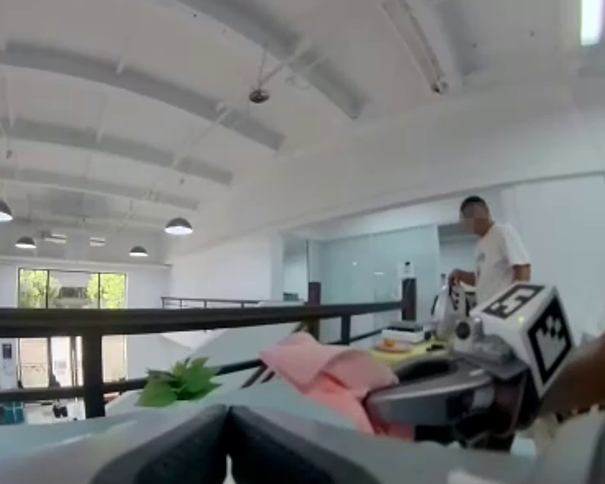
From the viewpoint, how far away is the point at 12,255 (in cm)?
335.6

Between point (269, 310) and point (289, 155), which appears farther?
point (289, 155)

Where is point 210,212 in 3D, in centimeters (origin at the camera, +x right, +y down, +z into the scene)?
(-222.5, -78.8, 590.7)

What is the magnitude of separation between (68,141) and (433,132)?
5.50 metres

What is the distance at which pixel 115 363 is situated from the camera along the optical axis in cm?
509.1

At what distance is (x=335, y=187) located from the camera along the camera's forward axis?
4.21 metres

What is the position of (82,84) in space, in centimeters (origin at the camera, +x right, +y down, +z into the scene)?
(-253.5, -219.3, 214.7)

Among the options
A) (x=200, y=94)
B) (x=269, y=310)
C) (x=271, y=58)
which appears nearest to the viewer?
(x=269, y=310)

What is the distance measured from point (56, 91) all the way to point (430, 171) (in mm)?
5126

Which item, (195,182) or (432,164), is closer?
(432,164)

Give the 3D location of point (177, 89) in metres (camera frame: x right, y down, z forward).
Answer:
(-1.560, -2.207, 2.966)

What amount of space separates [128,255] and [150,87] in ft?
13.56

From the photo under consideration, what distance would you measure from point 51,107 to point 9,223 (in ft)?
12.96

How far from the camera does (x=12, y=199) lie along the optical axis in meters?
3.25

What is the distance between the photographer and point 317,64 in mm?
2848

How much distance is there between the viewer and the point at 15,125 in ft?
6.99

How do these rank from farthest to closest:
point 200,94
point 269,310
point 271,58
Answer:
point 200,94
point 271,58
point 269,310

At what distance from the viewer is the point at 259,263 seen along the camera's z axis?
15.954ft

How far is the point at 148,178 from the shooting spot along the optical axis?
464.7 cm

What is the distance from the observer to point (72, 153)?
320.6 centimetres

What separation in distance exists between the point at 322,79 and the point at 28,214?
22.168 feet

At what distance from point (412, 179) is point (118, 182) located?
18.405 feet

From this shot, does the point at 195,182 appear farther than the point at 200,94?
Yes
